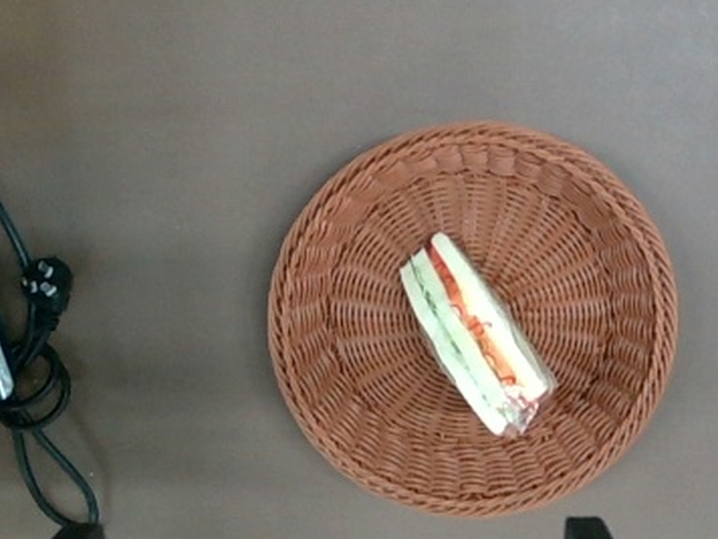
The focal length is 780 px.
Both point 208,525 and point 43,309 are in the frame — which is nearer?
point 43,309

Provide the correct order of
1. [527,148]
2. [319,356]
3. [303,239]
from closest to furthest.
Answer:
[527,148], [303,239], [319,356]

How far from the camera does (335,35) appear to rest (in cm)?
58.3

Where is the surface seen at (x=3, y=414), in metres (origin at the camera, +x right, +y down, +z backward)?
(-0.285, 0.117, -0.660)

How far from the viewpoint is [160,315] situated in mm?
644

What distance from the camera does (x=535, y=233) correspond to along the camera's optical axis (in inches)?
22.86

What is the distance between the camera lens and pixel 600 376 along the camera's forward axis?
0.588 meters

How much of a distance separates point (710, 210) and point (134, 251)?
449 millimetres

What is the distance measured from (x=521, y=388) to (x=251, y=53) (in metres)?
0.316

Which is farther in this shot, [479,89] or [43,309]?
[43,309]

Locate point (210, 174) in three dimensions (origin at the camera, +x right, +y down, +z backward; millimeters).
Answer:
(-112, -73, -615)

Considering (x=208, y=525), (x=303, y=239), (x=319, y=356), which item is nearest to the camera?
(x=303, y=239)

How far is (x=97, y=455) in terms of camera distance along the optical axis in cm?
67.5

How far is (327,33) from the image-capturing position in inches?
22.97

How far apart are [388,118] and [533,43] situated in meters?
0.121

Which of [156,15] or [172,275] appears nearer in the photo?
[156,15]

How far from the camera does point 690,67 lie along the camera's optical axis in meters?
0.555

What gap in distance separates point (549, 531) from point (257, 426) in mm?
259

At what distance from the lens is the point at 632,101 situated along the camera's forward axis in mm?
565

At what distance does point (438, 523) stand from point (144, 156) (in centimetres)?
38.0

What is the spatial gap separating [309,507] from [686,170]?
409 millimetres

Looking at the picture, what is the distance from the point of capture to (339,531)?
664 millimetres

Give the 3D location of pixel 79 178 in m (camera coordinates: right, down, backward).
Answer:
(-0.215, -0.070, -0.629)
